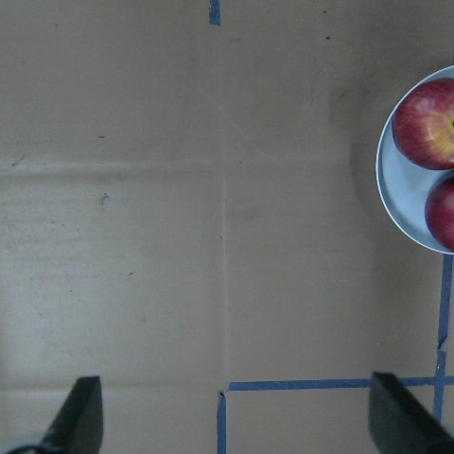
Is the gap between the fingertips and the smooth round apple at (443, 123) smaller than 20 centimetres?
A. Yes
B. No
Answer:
B
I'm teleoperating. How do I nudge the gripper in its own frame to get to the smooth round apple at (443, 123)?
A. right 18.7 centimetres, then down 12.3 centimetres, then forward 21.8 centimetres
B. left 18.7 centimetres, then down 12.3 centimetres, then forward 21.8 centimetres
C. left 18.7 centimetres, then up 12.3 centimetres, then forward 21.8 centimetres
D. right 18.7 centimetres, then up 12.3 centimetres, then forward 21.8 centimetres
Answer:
D
